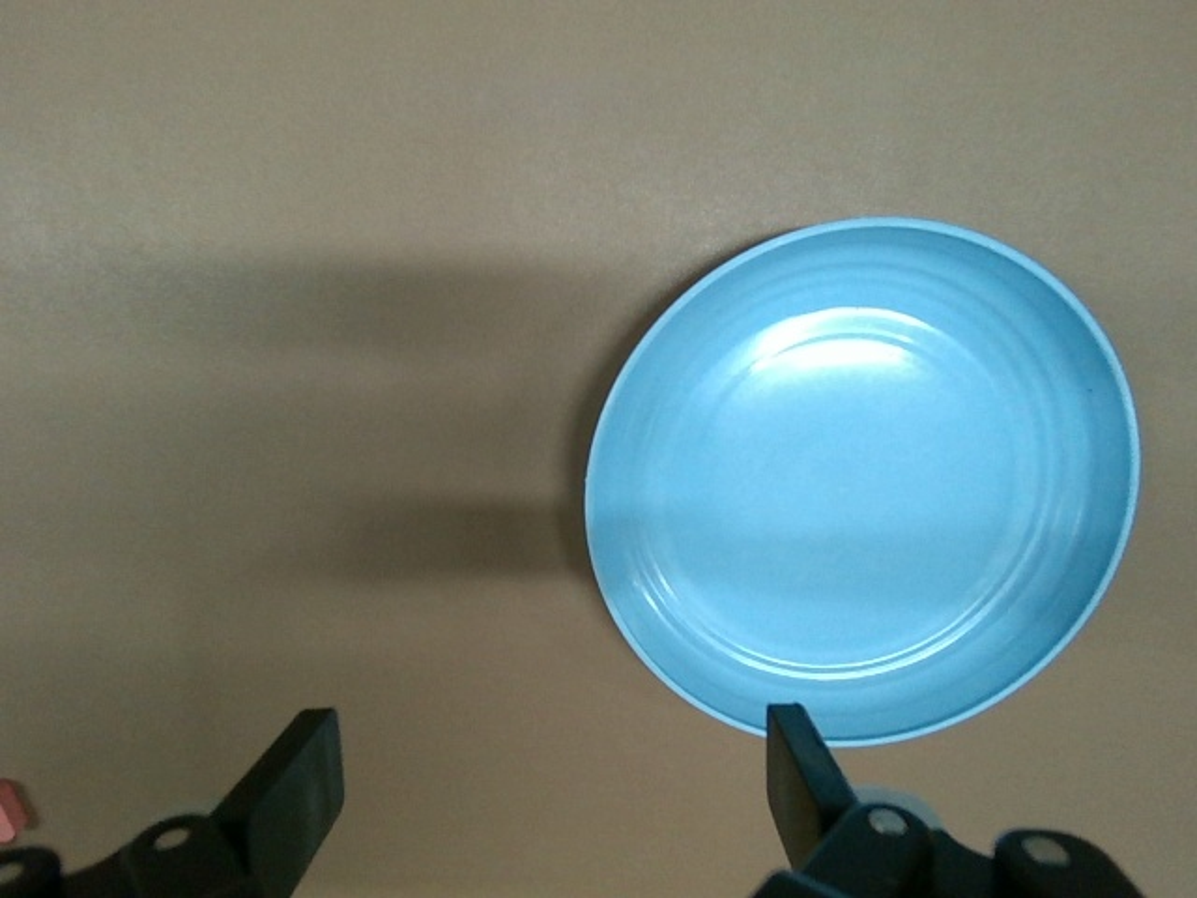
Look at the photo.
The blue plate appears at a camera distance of eleven inches.
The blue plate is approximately eight inches in width.
